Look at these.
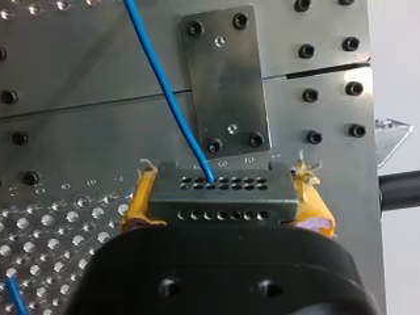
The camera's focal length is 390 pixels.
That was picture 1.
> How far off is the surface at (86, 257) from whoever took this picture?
32.0cm
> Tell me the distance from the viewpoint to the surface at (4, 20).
28.3cm
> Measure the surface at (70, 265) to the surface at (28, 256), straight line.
3.4cm
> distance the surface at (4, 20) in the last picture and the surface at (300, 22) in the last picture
20.7cm
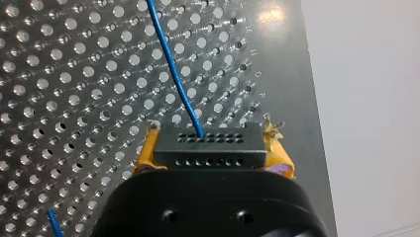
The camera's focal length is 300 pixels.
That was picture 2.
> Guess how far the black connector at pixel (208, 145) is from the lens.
11.7cm
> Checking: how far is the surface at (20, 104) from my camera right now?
25.2cm
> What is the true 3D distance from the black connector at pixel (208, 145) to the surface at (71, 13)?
19.0cm
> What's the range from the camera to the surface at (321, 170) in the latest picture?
29.9cm
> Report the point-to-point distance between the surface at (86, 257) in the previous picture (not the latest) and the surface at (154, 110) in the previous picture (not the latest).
13.2cm
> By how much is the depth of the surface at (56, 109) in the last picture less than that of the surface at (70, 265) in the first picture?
6.5cm
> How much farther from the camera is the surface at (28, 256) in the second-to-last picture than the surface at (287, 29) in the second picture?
6.2cm
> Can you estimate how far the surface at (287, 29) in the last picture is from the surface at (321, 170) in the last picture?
14.3cm
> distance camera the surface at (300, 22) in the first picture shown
27.4cm
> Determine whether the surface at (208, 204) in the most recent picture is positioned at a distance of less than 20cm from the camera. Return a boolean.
True
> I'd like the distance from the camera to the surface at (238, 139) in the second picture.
12.0cm
